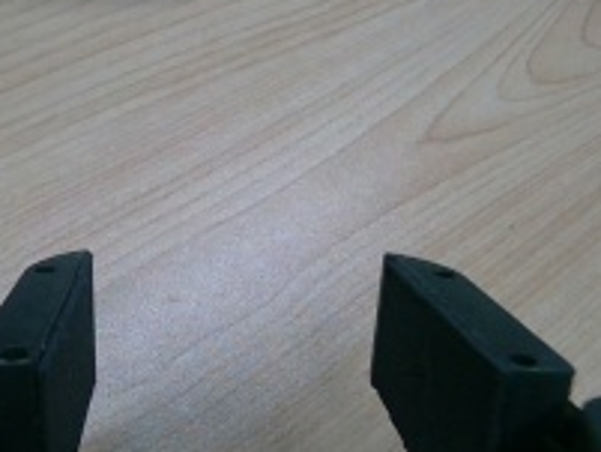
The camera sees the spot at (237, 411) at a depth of 121 millimetres.
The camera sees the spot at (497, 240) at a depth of 162 millimetres.
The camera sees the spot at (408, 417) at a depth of 93 millimetres.
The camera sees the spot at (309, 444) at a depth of 120 millimetres.
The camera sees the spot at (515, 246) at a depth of 162 millimetres.
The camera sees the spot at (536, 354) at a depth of 76 millimetres.
